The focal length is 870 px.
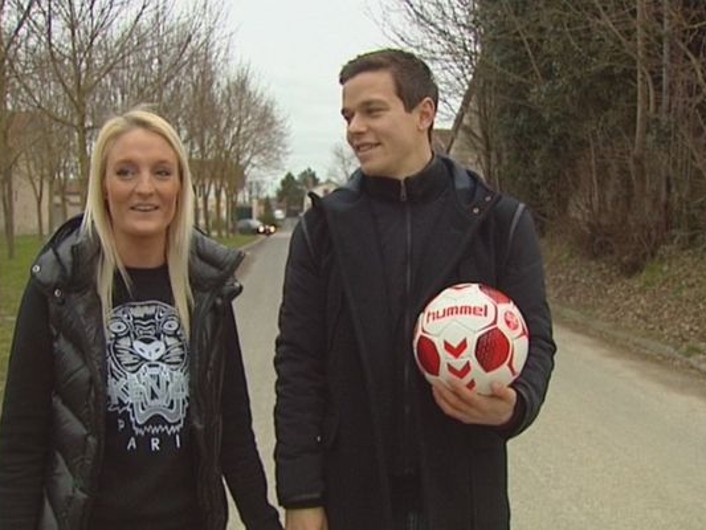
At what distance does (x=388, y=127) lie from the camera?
8.50ft

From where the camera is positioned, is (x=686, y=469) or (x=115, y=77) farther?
(x=115, y=77)

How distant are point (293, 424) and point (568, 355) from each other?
10013mm

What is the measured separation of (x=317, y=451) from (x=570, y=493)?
376 cm

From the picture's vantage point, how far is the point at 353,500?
2613 millimetres

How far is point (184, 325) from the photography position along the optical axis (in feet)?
8.67

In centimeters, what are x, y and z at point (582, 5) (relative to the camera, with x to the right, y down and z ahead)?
(440, -497, 1673)

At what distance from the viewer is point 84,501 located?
2461 mm

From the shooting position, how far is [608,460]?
6723 millimetres

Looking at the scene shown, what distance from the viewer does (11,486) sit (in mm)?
2479

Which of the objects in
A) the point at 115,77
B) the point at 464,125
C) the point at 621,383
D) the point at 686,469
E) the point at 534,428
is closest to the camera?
the point at 686,469

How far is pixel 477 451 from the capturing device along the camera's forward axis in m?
2.60

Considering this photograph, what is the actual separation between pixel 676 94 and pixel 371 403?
1488 cm

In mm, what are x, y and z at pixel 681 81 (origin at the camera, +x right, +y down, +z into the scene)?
(5842, -3263, 15520)

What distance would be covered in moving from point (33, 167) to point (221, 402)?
38.4 meters

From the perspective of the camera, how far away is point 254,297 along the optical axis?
19869 mm

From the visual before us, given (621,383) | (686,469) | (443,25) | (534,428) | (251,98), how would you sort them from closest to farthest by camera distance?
1. (686,469)
2. (534,428)
3. (621,383)
4. (443,25)
5. (251,98)

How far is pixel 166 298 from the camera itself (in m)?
2.67

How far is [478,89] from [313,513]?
75.6 feet

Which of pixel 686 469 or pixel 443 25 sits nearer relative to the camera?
pixel 686 469

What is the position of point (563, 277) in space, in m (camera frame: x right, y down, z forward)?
(4.76, 0.28, 19.69)

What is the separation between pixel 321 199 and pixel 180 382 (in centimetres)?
71

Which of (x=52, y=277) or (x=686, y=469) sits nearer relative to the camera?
(x=52, y=277)
